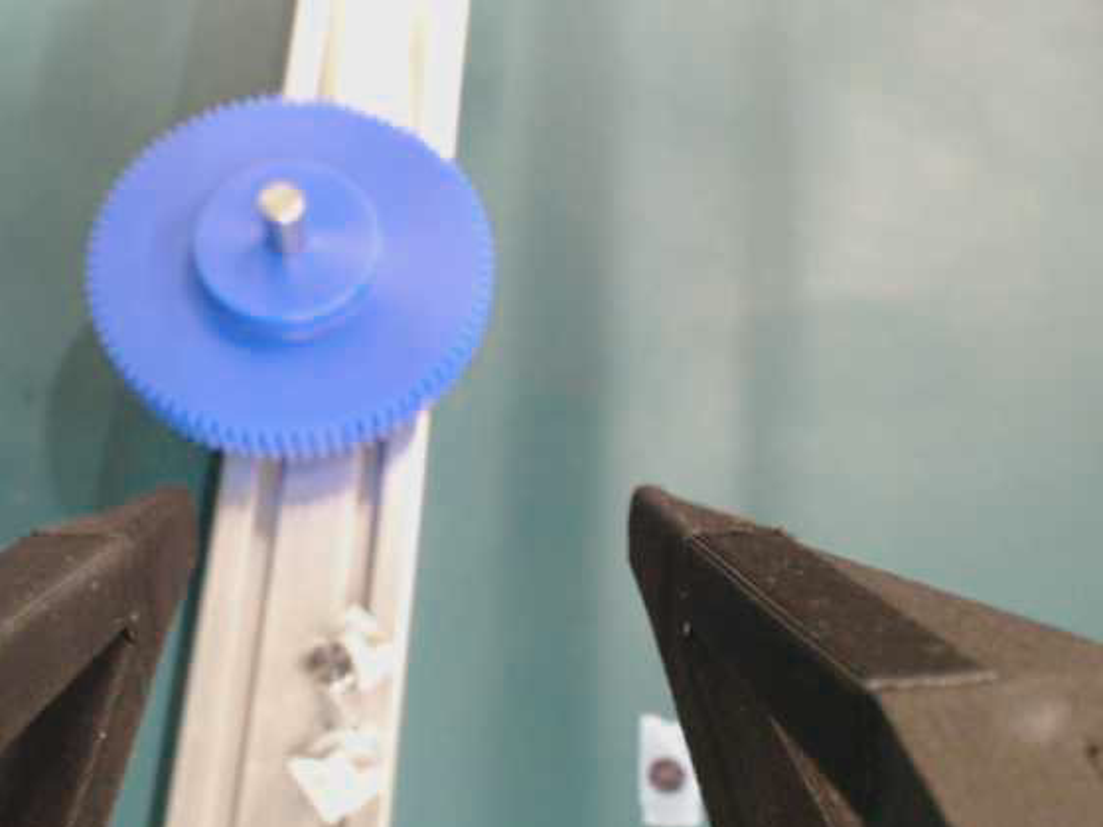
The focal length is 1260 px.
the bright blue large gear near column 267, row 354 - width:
4.5 inches.
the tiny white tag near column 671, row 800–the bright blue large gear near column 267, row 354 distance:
6.7 inches.
